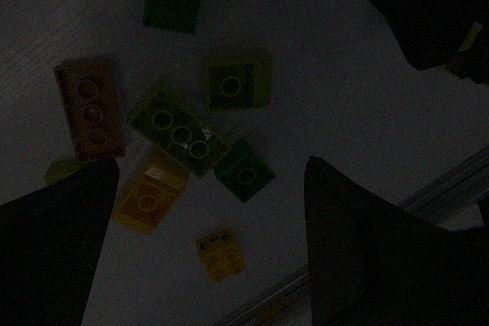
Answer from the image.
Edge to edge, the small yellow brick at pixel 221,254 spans 1.3 inches.
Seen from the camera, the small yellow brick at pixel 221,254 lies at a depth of 10.5 inches.
